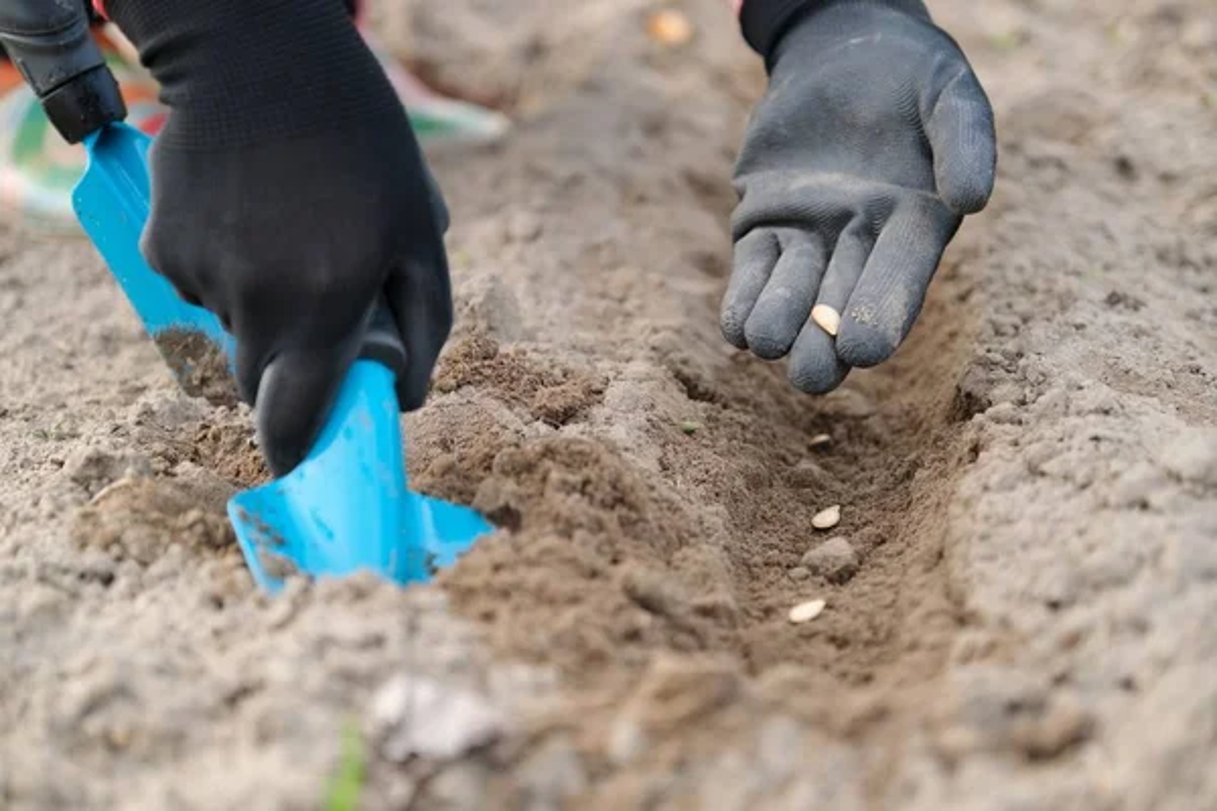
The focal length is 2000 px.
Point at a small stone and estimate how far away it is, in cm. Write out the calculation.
Pixel: (431, 720)
Endpoints: (372, 716), (502, 724)
Size in the image = √((502 − 372)² + (724 − 716)²) = 130 px
Physical size ≈ 4.2 cm
Depth = focal length × physical size ÷ size in the image = 2000 × 4.2 ÷ 130 = 64.6 cm
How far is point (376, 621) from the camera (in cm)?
68.0
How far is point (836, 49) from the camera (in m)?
0.896
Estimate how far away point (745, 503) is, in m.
0.830
